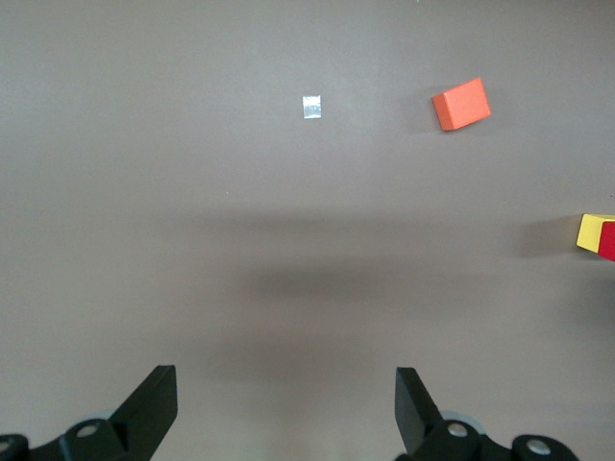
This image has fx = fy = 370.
Along the line the hand is pointing, how far ahead of the fingertips does the red block at (462, 105) lie? Roughly is fine.

The red block at (462, 105): 13 inches.

What is the two-direction offset between the gripper axis and the red block at (462, 105)? Roughly is fine.

Slide 8 inches to the right and 8 inches up.

